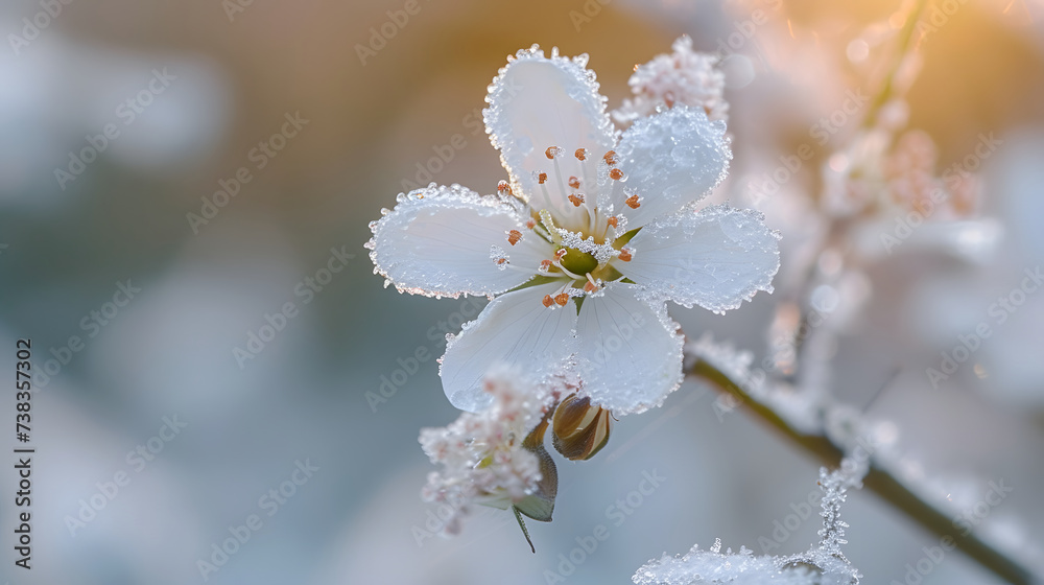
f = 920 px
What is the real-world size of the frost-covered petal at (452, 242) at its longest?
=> 12 mm
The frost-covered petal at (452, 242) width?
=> 7 mm
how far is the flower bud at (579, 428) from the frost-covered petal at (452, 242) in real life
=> 15 mm
